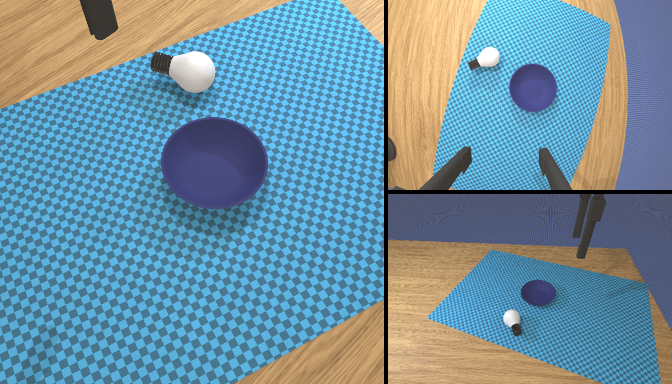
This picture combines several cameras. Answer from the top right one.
In image terms, is the bulb @ column 485, row 59 left of the end effector? Reply YES or NO.
Answer:
YES
how far ahead of the gripper tips is the bulb @ column 485, row 59 along its axis
Measure in mm. Reply in plain English.
Answer:
204 millimeters or so.
How far left/right must the TCP travel to sit in line with the bowl @ column 533, row 87? Measure in mm. Reply in plain English.
Answer:
It's 57 millimeters right.
From the hand camera, give the bowl @ column 533, row 87's vertical offset from the gripper centerline. Measure in mm. Reply in plain English.
Answer:
You need 81 millimeters up.
How far from the camera would you say the bowl @ column 533, row 87 is? Measure in mm. Reply in plain English.
Answer:
The camera is 393 millimeters from the bowl @ column 533, row 87.
